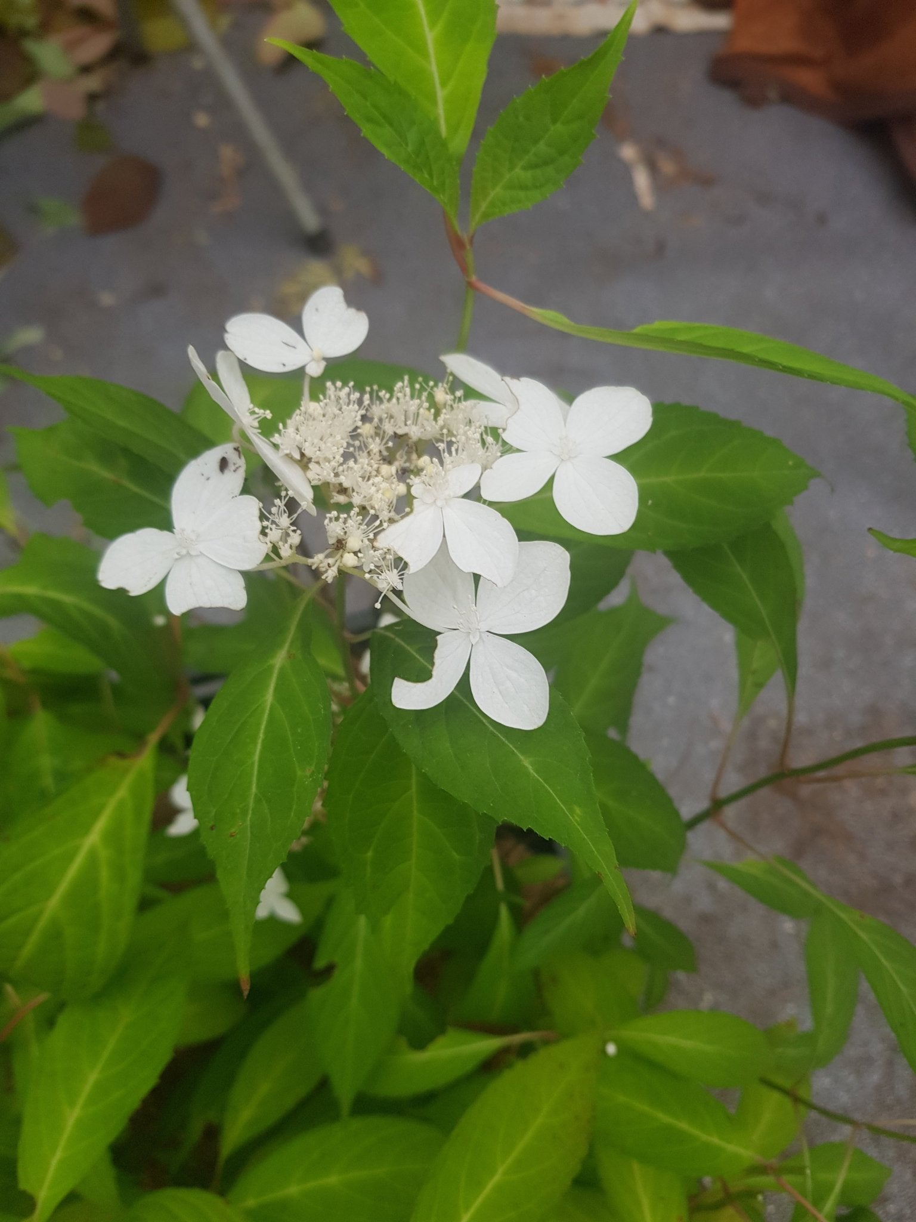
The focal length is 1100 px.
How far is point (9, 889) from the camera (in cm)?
24.6
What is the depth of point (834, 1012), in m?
0.267
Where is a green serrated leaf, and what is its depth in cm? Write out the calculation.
Pixel: (262, 768)
Edges: (240, 973), (306, 595)
Apparent size = √((306 - 240)² + (973 - 595)²) = 384 px
Real size ≈ 6.6 cm
Depth = focal length · real size / apparent size = 1100 · 6.6 / 384 = 18.9 cm
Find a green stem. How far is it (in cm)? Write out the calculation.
Pixel: (343, 635)
Edges: (337, 578), (354, 699)
Apparent size = √((354 - 337)² + (699 - 578)²) = 122 px
Real size ≈ 2.5 cm
Depth = focal length · real size / apparent size = 1100 · 2.5 / 122 = 22.5 cm
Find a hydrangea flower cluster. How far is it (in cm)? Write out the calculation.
Pixel: (397, 497)
Edges: (182, 473), (627, 527)
Apparent size = √((627 - 182)² + (527 - 473)²) = 448 px
Real size ≈ 7.9 cm
Depth = focal length · real size / apparent size = 1100 · 7.9 / 448 = 19.4 cm
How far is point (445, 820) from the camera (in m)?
0.206
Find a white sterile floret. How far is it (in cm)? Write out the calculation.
Pixel: (486, 633)
Edges: (430, 706), (525, 543)
Apparent size = √((525 - 430)² + (706 - 543)²) = 189 px
Real size ≈ 3.3 cm
Depth = focal length · real size / apparent size = 1100 · 3.3 / 189 = 19.2 cm
